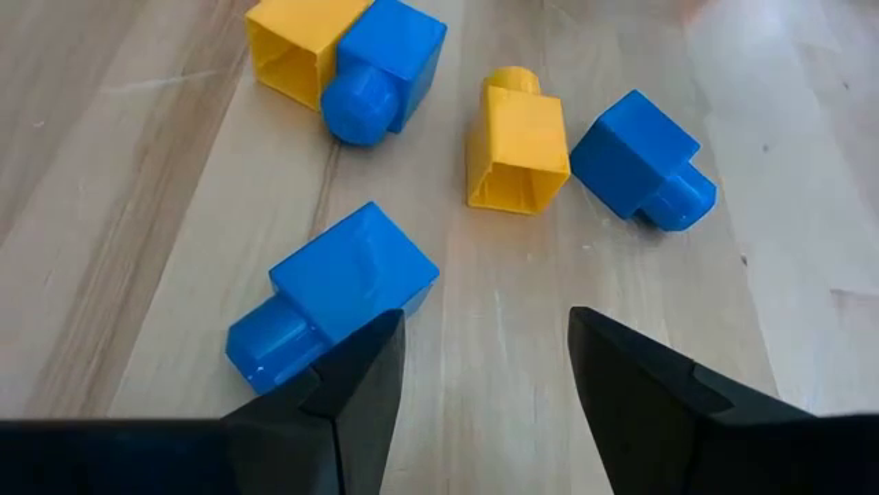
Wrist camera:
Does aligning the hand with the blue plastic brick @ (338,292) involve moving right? no
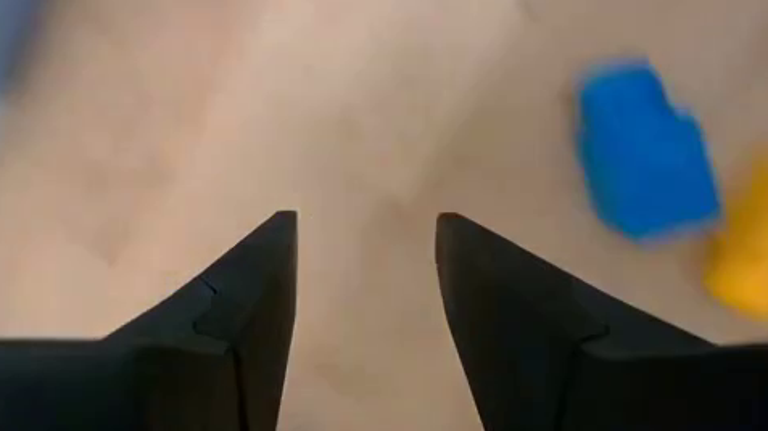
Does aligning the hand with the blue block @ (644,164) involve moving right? yes
